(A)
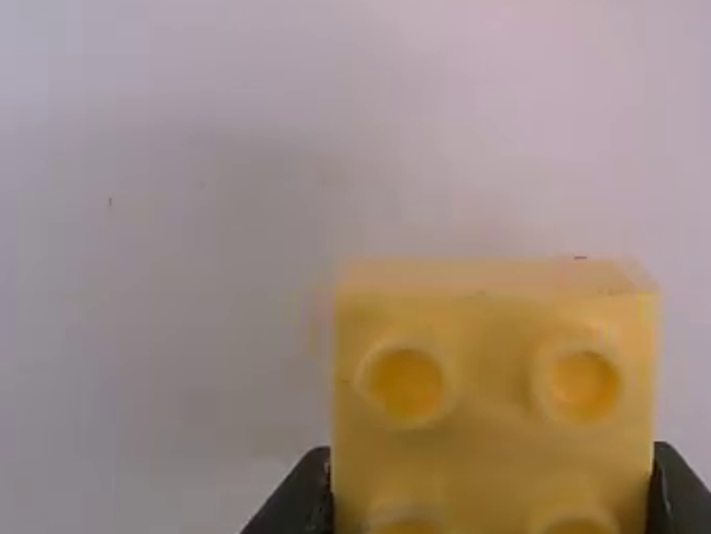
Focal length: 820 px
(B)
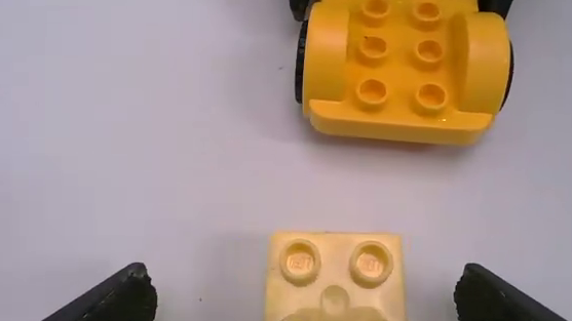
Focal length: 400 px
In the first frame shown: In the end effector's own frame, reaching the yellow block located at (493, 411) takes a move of 0.2 cm right, 2.0 cm up and 0.9 cm back.
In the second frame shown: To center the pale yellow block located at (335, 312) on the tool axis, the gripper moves 0.7 cm right and 0.1 cm down.
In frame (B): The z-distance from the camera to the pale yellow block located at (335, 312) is 8.9 cm.
